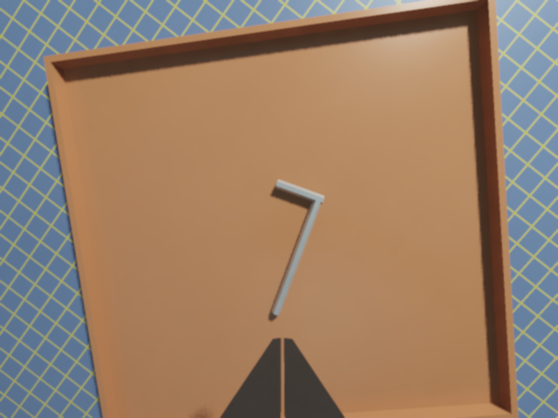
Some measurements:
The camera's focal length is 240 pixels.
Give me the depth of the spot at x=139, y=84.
~16.2 cm
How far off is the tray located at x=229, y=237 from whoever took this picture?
~16.6 cm
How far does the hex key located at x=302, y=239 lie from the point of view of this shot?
~15.9 cm
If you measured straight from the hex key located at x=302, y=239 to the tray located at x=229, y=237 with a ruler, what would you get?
~5.0 cm
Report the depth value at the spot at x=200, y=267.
~16.9 cm
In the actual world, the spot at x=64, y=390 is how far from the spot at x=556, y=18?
~42.5 cm
